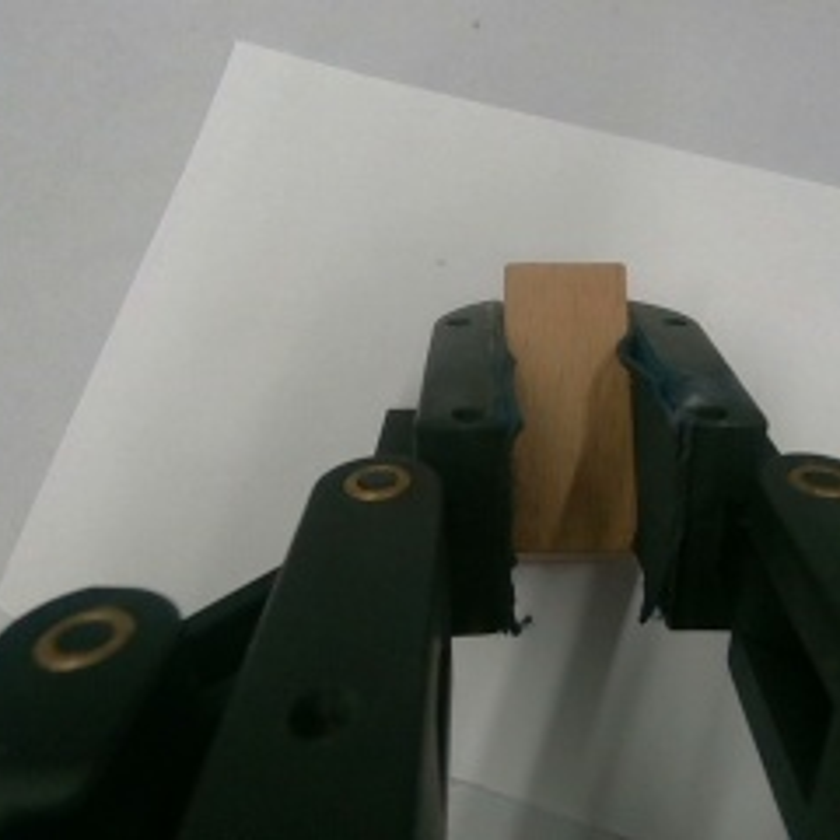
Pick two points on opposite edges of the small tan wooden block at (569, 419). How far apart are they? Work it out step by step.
True size: about 3.8 cm
Edges: (563, 265), (576, 555)
Size in pixels = sqrt((576 - 563)^2 + (555 - 265)^2) = 290 px
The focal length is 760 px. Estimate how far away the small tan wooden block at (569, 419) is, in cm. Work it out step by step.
Depth = focal length * true size / size in pixels = 760 * 3.8 / 290 = 10.0 cm
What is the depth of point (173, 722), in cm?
6.0
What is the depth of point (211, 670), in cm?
6.8
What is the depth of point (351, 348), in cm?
11.7
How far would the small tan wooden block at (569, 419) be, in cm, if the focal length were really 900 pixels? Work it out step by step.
Depth = focal length * true size / size in pixels = 900 * 3.8 / 290 = 11.8 cm
